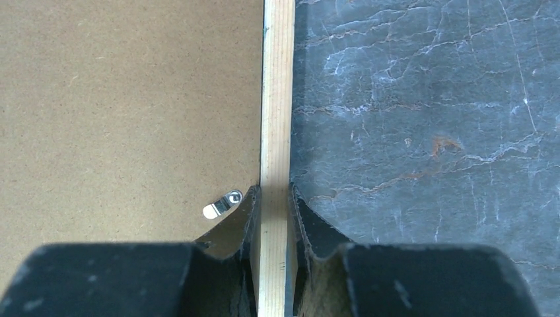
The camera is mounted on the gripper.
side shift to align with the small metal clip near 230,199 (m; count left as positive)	0.026
